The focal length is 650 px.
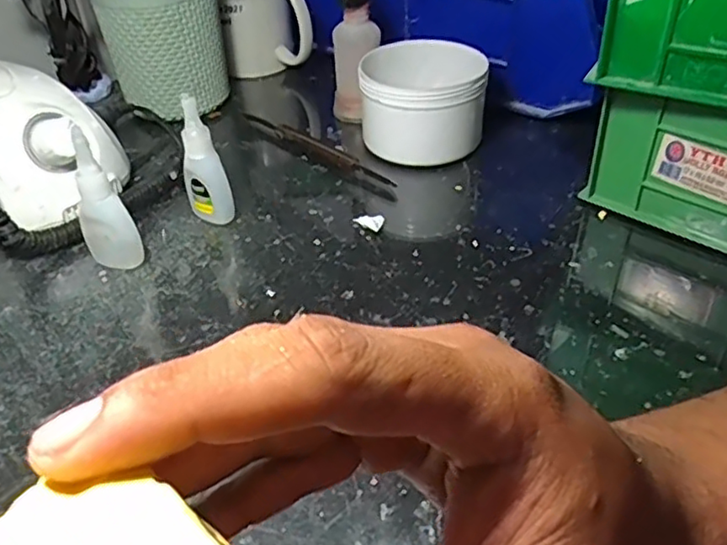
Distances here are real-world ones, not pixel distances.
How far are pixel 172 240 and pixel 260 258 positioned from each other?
0.206 feet

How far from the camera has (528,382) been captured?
135 millimetres

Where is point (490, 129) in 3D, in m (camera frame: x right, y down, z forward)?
(0.098, -0.111, 0.498)

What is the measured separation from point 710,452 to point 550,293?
0.174 metres

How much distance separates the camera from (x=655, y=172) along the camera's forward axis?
0.384m

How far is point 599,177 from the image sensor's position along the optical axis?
0.414 metres

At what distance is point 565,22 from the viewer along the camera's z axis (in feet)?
1.493

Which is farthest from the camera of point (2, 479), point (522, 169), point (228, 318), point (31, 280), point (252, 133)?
point (252, 133)

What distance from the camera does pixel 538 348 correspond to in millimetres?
330

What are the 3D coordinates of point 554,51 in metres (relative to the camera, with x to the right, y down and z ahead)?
(0.141, -0.163, 0.477)

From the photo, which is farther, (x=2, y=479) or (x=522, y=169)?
(x=522, y=169)

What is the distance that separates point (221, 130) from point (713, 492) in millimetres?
441

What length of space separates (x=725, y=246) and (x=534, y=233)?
10.8 centimetres

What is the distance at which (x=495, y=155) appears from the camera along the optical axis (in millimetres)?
475

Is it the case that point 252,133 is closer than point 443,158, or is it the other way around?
point 443,158

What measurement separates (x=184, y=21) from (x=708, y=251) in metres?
0.396

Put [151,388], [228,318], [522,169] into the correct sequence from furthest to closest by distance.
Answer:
[522,169], [228,318], [151,388]

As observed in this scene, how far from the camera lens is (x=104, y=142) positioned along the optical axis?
43.4 centimetres

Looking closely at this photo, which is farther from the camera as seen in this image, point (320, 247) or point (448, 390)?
point (320, 247)

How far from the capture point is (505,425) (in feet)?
0.425

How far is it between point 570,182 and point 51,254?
0.343 m

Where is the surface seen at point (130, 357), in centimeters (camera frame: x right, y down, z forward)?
(-12.1, 4.4, 33.6)

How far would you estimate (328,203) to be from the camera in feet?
1.437
